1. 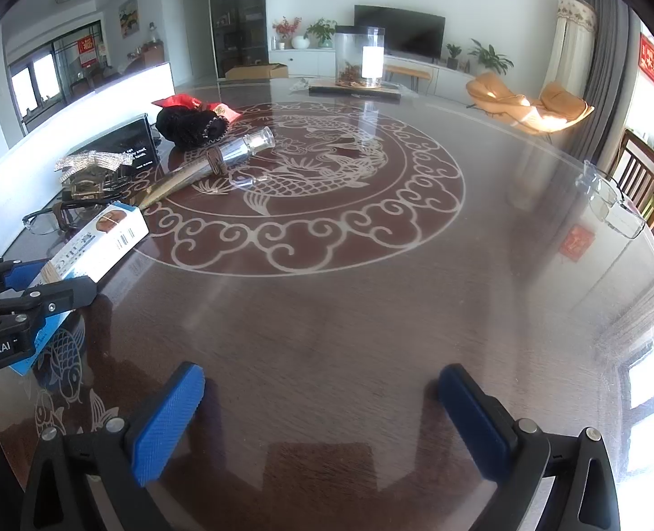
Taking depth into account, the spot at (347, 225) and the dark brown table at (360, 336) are eight centimetres apart.
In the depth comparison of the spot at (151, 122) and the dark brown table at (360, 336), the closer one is the dark brown table at (360, 336).
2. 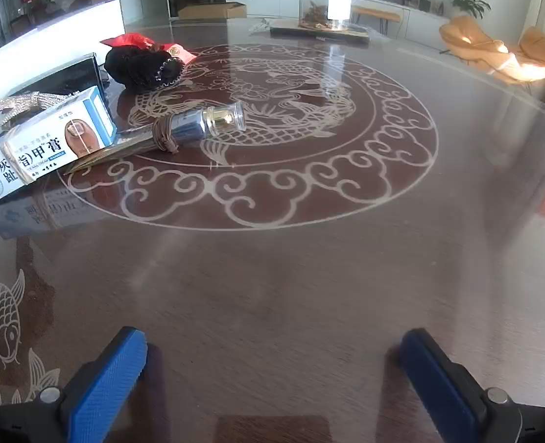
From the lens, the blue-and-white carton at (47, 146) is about sixteen centimetres away.
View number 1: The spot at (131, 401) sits nine centimetres from the camera.
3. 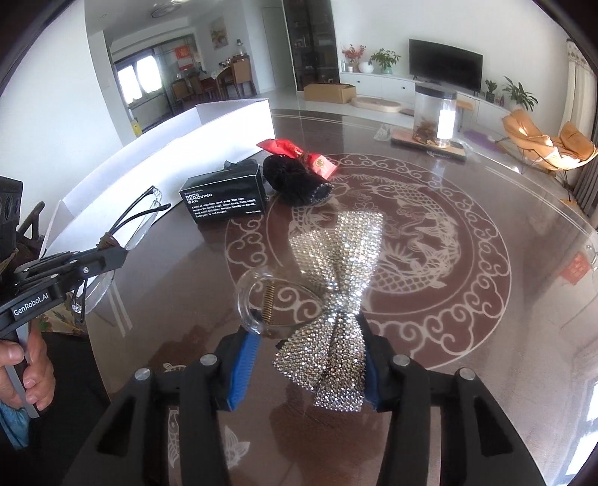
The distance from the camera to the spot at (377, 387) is seven centimetres.
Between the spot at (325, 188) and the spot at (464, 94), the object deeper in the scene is the spot at (464, 94).
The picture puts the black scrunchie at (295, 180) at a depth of twenty-seven centimetres.
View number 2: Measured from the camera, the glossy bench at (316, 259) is fourteen centimetres away.
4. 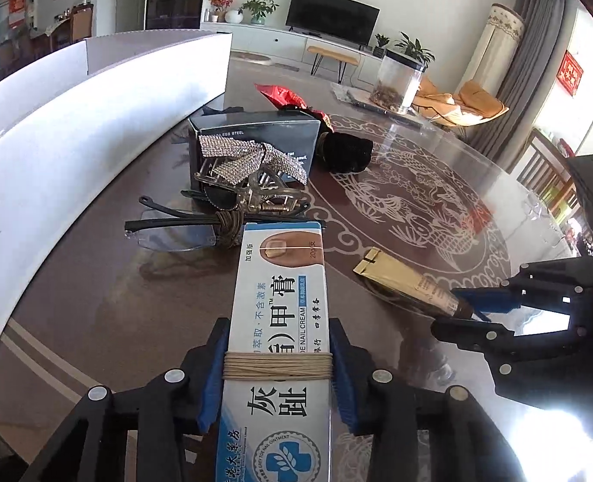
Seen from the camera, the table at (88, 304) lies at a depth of twelve centimetres.
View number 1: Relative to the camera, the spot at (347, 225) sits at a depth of seventeen centimetres.
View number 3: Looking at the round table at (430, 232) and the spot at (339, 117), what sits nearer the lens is the round table at (430, 232).
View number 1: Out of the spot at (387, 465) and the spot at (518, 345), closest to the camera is the spot at (387, 465).
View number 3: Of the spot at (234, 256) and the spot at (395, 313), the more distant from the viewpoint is the spot at (234, 256).
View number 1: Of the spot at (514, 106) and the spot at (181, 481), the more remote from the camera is the spot at (514, 106).
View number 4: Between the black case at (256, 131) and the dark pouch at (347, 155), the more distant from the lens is the dark pouch.
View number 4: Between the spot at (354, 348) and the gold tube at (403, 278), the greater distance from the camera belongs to the gold tube at (403, 278).
